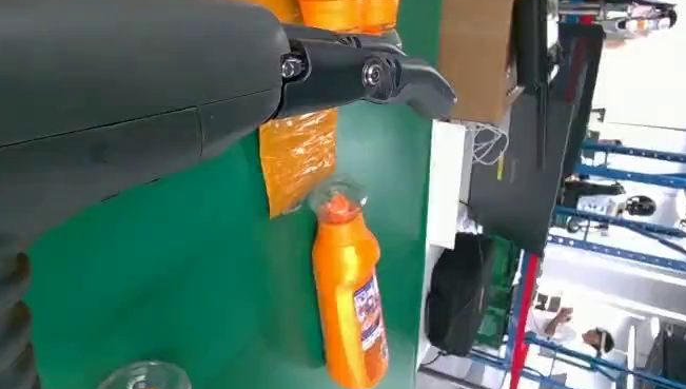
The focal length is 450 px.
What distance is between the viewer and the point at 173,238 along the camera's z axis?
34.2cm

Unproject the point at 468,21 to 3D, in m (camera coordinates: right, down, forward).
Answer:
(0.188, -0.260, 0.689)

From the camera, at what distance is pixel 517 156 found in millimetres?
1001

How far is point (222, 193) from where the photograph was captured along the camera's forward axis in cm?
38.0

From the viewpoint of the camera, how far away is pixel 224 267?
0.40 m

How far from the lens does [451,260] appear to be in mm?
1015

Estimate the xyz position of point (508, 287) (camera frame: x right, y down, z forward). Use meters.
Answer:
(1.098, 0.621, 2.998)

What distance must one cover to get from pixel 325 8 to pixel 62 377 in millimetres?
328

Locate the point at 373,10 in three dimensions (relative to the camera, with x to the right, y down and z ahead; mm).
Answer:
(27, -168, 418)

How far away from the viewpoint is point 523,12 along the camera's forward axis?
0.65 m

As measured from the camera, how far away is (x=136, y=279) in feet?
1.04

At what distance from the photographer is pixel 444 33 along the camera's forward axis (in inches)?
28.18

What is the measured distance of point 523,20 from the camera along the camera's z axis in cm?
65.4
